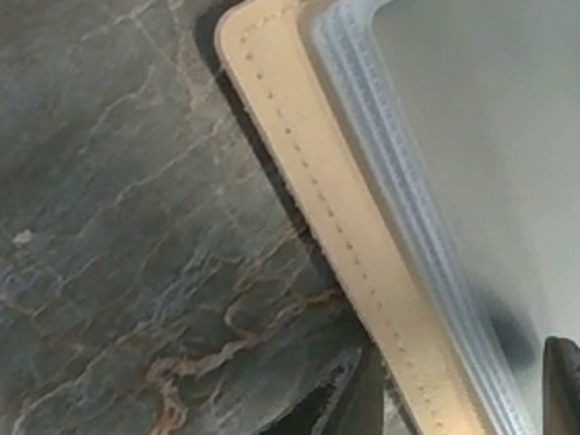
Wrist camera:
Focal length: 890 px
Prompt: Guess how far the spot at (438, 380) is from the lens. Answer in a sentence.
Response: The spot at (438, 380) sits about 16 cm away.

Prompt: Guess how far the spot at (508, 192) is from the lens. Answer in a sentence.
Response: The spot at (508, 192) sits about 15 cm away.

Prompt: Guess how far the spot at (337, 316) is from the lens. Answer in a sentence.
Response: The spot at (337, 316) sits about 15 cm away.

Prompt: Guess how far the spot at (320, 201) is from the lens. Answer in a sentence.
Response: The spot at (320, 201) sits about 14 cm away.

